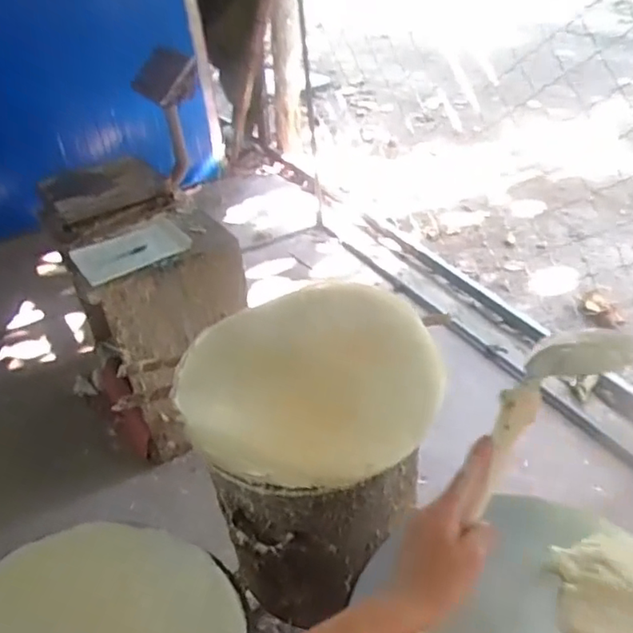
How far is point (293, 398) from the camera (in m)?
0.820
